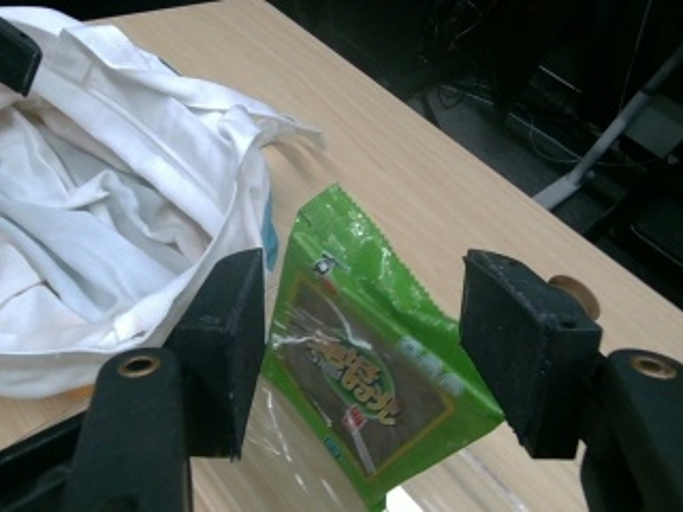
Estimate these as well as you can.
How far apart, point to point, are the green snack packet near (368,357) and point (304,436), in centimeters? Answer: 10.4 centimeters
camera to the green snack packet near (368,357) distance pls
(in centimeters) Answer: 20.2 centimeters
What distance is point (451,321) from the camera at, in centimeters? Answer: 17.1 centimeters
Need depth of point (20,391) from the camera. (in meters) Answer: 0.203 meters
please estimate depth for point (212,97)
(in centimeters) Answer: 31.8 centimeters
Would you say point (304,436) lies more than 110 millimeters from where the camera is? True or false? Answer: True
